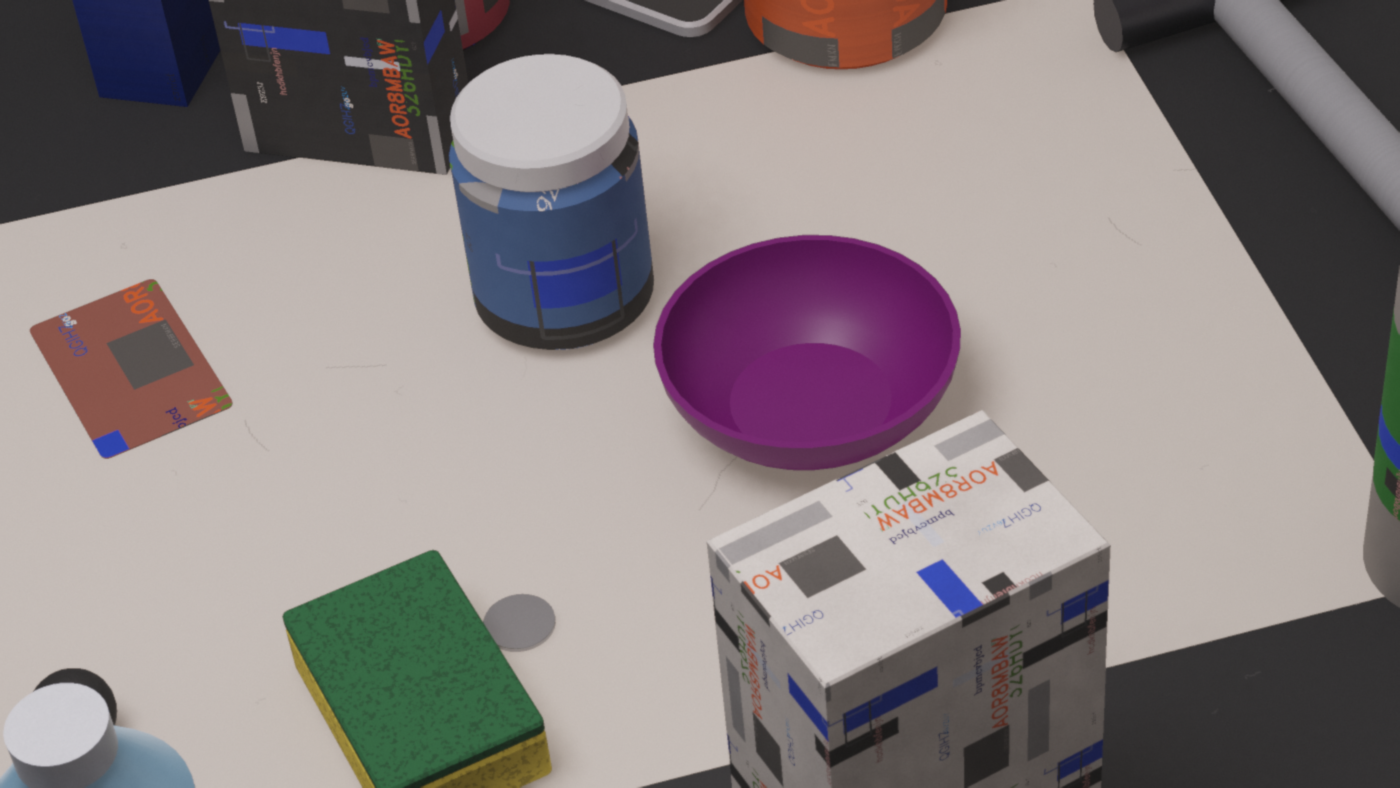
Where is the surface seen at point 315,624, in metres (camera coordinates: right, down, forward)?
(-0.131, 0.078, 0.993)

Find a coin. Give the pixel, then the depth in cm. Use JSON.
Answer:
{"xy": [520, 622], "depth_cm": 102.3}

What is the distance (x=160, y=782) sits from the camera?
852mm

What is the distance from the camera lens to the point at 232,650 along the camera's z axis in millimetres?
1026

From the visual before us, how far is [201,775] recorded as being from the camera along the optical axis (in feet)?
3.239

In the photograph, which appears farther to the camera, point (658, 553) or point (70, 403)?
point (70, 403)

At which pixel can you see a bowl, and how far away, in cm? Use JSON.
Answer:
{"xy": [807, 350], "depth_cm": 110.7}

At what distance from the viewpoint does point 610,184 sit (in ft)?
3.514

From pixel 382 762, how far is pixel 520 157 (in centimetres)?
23.5

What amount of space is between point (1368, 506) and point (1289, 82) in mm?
237

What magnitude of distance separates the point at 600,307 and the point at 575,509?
0.086 meters

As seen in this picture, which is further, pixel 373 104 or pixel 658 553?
pixel 373 104

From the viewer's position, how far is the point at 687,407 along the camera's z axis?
104.5 centimetres

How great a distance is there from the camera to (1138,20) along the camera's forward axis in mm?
1210

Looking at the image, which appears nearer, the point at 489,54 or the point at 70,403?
the point at 70,403

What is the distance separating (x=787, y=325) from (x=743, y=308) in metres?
0.018

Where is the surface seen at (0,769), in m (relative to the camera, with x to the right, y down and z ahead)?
(-0.239, 0.128, 0.995)

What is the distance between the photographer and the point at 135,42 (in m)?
1.226

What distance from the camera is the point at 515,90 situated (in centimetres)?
108.3
